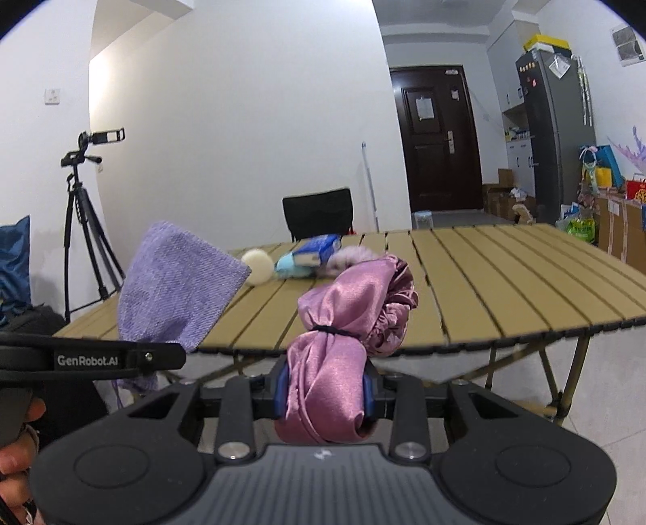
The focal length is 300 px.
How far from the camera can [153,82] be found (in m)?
1.760

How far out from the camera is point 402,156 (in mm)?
1735

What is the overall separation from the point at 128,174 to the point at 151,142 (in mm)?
399

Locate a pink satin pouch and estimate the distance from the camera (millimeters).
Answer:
(343,318), 130 millimeters

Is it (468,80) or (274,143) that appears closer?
(274,143)

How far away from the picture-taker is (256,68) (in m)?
1.649

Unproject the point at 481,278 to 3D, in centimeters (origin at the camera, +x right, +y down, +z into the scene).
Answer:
(22.9, -2.0, 39.8)

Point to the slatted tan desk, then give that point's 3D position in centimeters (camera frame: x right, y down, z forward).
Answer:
(504,282), at (25.4, -1.3, 37.1)

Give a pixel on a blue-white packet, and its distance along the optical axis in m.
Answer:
[318,246], 0.473 m

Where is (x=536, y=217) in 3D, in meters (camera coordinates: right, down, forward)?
(2.266, -0.796, 2.560)

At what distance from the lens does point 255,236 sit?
2.131 m

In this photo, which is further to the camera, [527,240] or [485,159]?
[485,159]

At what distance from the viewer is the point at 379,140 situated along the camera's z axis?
5.640ft

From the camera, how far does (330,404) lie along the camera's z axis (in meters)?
0.099

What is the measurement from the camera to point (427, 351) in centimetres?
27.6

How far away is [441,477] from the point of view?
4.6 cm

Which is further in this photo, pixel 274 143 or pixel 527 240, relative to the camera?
pixel 274 143

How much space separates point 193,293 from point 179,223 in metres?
2.350

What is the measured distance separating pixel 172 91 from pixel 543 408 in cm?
277.6

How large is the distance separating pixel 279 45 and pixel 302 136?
75.3 centimetres
